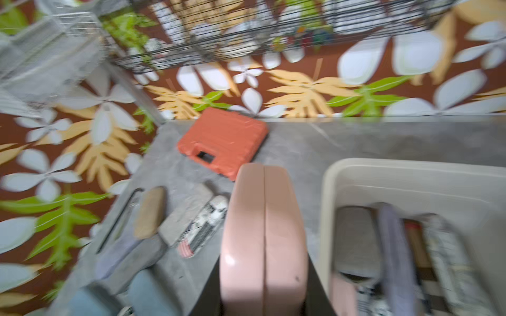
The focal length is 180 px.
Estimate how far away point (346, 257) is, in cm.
22.7
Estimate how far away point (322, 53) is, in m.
0.419
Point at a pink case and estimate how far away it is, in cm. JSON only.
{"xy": [262, 232], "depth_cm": 6.2}
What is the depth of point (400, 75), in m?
0.410
